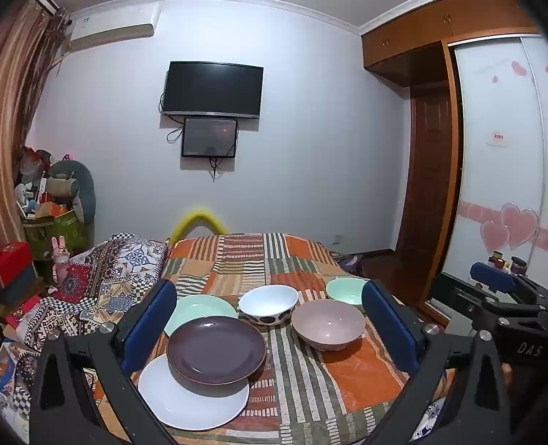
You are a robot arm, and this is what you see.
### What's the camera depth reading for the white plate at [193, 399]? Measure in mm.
270 millimetres

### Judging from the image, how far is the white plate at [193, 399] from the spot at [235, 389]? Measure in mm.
77 millimetres

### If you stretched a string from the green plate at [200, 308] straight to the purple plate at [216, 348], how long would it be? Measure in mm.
157 millimetres

